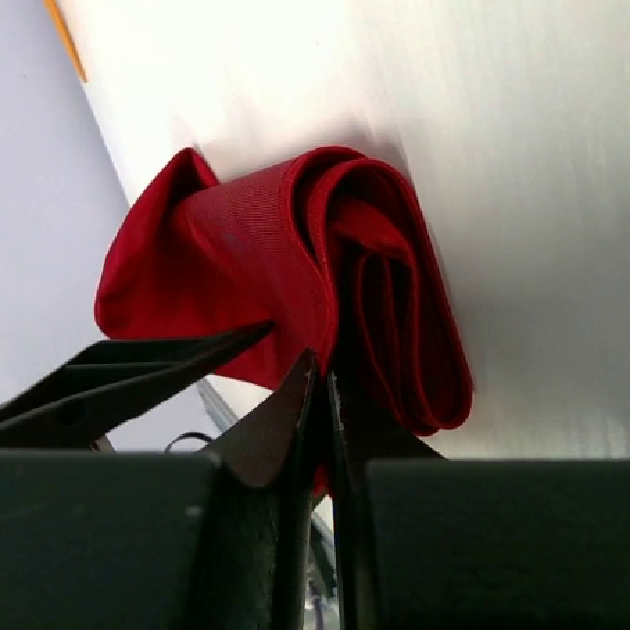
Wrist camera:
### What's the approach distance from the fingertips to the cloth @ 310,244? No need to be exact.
That'd be 0.01 m.

